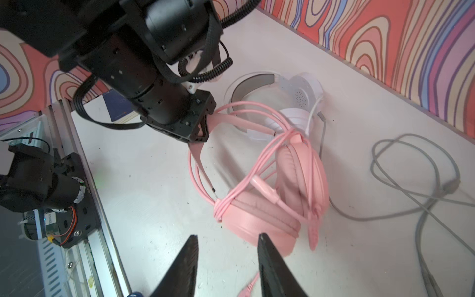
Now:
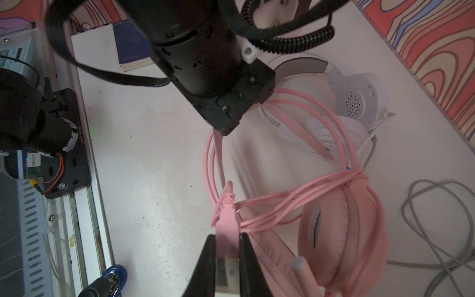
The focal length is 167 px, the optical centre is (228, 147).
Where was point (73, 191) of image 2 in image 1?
[86, 236]
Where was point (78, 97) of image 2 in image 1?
[82, 157]
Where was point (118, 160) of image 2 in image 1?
[122, 199]
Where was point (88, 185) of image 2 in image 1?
[99, 228]
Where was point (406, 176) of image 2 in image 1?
[366, 142]
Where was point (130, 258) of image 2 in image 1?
[144, 282]
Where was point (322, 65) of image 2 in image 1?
[271, 77]
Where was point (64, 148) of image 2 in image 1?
[75, 201]
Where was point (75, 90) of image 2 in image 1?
[79, 153]
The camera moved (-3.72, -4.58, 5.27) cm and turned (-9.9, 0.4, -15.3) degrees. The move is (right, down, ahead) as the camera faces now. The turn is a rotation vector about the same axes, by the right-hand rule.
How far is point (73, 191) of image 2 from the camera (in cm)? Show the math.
In image 1: (86, 236)
Lens distortion: small, but non-square pixels can throw off triangulation
Depth by eye ≈ 29.7 cm
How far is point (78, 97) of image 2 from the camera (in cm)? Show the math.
In image 1: (82, 157)
Lens distortion: small
Without the rotation = (82, 157) rotated by (9.9, -0.4, 15.3) degrees = (83, 88)
Parallax in y = 88 − 97 = -9 px, too small to triangulate
Depth by eye ≈ 35.2 cm
